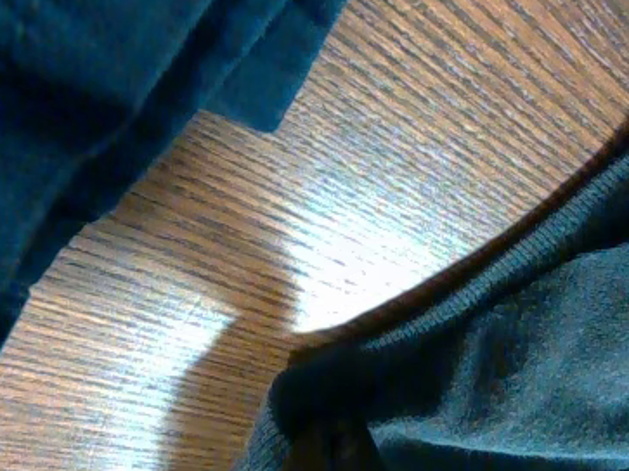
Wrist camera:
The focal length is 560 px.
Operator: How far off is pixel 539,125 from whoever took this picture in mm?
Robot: 92
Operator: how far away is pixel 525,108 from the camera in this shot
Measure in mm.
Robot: 90
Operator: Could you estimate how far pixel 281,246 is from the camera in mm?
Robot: 90
